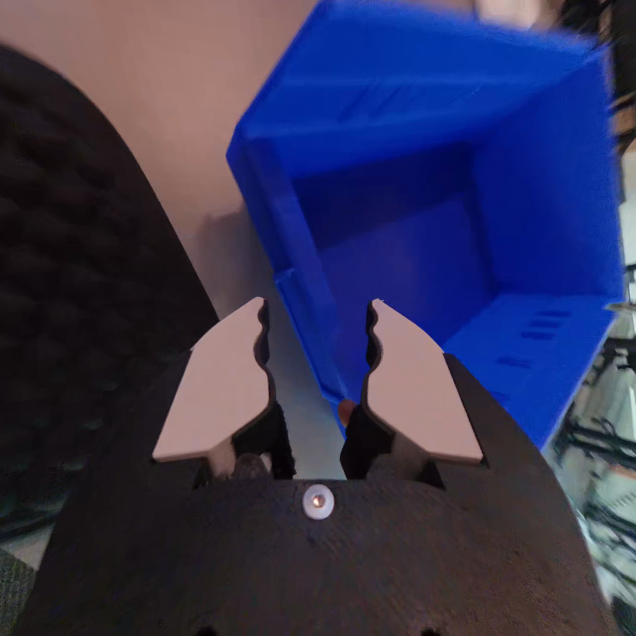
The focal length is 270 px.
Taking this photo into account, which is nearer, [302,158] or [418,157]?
[302,158]

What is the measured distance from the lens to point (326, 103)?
0.381ft

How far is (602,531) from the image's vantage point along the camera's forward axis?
287.0 centimetres

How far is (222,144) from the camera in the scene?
15.4 centimetres

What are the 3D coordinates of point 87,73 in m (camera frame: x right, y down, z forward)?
(-0.105, -0.112, 0.122)

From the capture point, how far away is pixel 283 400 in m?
0.18

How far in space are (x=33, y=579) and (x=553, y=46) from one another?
390 mm

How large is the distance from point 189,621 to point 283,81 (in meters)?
0.14

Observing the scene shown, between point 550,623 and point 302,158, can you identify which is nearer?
point 550,623

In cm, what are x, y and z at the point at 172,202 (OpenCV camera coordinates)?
(-7.7, -6.1, 14.1)

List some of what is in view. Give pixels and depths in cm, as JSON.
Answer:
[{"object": "shiny metal screw", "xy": [318, 502], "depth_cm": 5.2}]

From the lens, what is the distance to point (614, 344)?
176.9 centimetres

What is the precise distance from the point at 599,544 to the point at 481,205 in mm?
4731

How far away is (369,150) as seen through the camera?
190mm

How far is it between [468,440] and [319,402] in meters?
0.14

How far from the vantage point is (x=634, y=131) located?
3.969 ft

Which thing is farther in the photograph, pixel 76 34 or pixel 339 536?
pixel 76 34

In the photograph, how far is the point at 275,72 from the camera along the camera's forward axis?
0.09 metres
